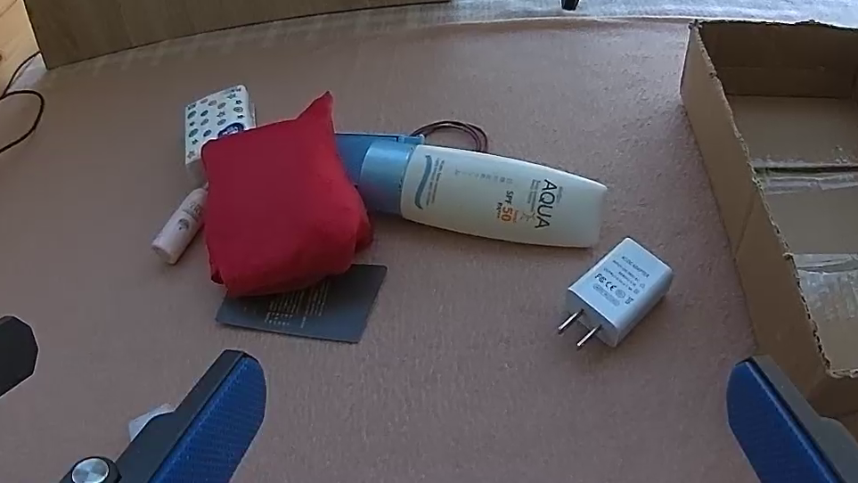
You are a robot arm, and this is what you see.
Is this statement false or true: the red pouch is not to the right of the white AQUA sunscreen bottle at <448, 188>? Format: JSON
Answer:
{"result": "true"}
If your gaze crosses the photo side to side and lands on the red pouch earlier than the white AQUA sunscreen bottle at <448, 188>, which edge is it heading toward, right or left? Format: JSON
Answer:
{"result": "right"}
With pixel rows counted downward from the top edge, which has the larger row number, the white AQUA sunscreen bottle at <448, 188> or the dark card at <335, 309>? Format: JSON
Answer:
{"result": "the dark card"}
